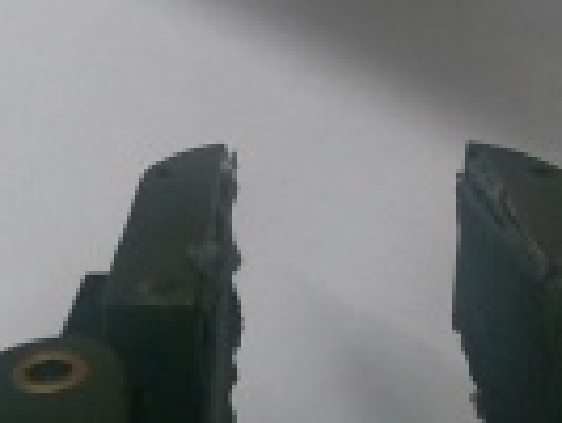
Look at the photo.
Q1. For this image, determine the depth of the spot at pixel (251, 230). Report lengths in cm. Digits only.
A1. 14.5

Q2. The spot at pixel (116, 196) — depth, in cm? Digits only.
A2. 15.0

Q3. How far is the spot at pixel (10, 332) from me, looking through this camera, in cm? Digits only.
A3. 13.9

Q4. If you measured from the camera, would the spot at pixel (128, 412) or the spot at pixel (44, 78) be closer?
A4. spot at pixel (128, 412)

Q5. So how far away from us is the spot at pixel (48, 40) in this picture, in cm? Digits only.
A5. 16.8

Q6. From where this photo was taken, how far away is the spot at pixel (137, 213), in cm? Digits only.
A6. 8.9

